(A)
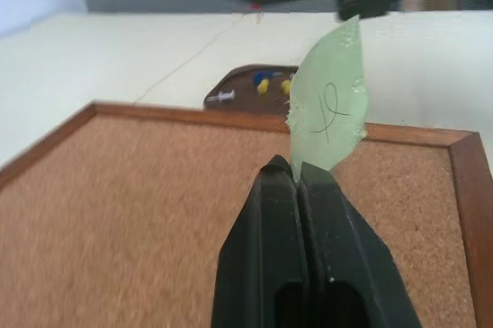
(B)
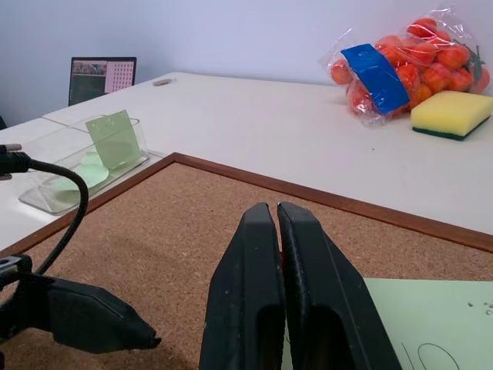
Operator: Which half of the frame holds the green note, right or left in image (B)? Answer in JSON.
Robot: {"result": "left"}
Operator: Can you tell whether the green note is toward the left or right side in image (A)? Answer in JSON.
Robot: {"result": "right"}
